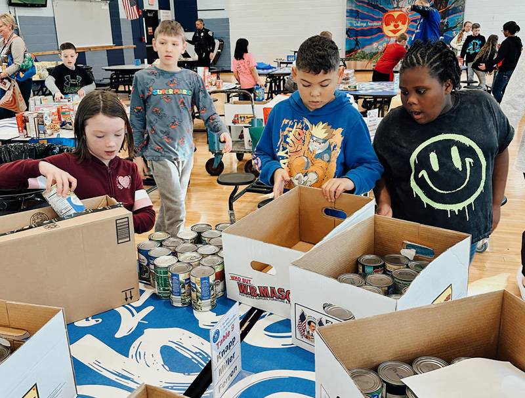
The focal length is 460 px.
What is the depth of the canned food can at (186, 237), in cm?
156.3
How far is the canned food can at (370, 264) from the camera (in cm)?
127.1
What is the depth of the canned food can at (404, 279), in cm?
118.3
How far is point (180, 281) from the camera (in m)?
1.321
